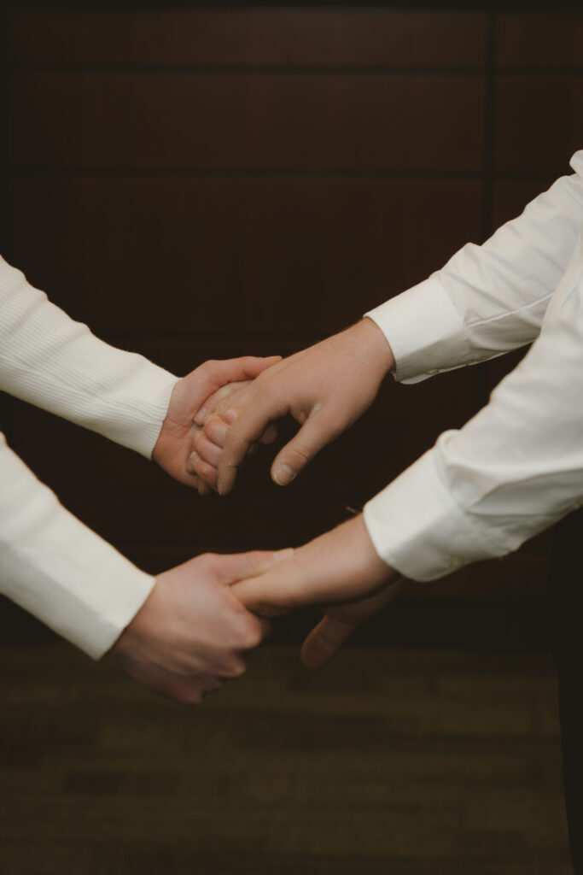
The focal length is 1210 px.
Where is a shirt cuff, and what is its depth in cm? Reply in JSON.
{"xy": [425, 525], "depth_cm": 92.1}
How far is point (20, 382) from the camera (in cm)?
115.6
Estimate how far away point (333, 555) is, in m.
0.947
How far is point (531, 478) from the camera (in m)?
0.903
